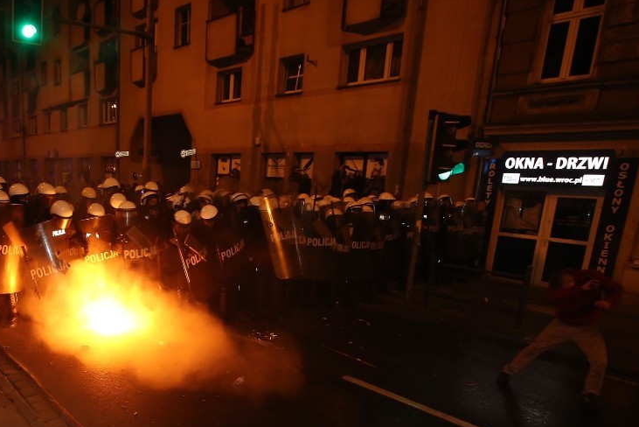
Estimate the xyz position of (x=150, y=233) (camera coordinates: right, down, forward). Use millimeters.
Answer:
(-2519, 300, 5735)

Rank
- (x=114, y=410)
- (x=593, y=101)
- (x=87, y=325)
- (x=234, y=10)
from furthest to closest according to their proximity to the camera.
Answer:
(x=234, y=10) > (x=593, y=101) > (x=87, y=325) > (x=114, y=410)

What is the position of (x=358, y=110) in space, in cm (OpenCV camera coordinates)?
(125, -323, 1196)

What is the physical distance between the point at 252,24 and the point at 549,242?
13085 millimetres

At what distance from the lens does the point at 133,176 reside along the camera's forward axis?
20.0m

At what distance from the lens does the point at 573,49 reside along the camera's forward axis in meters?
8.53

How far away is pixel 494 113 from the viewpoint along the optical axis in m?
9.39

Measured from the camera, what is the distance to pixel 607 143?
7842mm

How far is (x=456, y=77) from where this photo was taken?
1007 cm

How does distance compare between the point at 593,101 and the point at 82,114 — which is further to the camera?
the point at 82,114

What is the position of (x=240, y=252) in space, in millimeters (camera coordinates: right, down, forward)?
(-1158, 580, 5606)

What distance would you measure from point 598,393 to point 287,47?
1340 cm

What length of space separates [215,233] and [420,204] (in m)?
3.60

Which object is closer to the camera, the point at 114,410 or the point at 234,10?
the point at 114,410

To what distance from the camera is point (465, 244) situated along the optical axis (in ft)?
28.3

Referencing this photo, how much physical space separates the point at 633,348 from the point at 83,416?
6.95 m

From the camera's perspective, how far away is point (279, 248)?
19.2ft

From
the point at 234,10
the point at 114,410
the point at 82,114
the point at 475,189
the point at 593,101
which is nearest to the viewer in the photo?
the point at 114,410

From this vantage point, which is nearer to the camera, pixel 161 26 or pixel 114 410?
pixel 114 410

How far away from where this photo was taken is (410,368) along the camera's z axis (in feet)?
14.7

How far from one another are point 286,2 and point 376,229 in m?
10.7

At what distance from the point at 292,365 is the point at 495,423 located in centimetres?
219

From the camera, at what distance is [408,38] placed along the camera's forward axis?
10850 millimetres
